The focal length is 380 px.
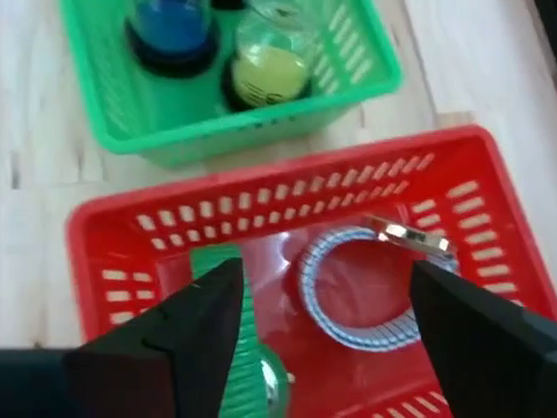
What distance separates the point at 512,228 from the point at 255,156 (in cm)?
11.6

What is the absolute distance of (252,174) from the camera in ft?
0.412

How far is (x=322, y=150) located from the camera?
19.5cm

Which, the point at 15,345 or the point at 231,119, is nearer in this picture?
the point at 231,119

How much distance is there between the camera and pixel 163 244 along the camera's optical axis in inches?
6.14

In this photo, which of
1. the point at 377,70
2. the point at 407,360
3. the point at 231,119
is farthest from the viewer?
the point at 407,360

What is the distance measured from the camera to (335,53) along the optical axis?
0.176 m

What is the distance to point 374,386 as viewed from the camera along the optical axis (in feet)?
0.549

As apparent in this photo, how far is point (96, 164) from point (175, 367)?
0.141 meters

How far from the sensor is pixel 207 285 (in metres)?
0.087

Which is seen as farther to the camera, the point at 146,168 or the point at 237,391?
the point at 146,168

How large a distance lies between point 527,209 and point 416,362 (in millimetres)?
109

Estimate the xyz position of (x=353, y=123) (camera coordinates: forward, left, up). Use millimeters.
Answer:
(202, -40, 46)

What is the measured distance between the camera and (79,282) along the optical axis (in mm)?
109

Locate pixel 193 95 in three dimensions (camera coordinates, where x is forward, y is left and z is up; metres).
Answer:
(0.190, 0.042, 0.056)

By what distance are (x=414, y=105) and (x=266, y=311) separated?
14.0 cm

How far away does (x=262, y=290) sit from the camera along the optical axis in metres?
0.171

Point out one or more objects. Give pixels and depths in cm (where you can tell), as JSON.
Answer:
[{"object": "red tray", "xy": [106, 226], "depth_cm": 12.2}, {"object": "silver bracelet", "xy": [367, 289]}]
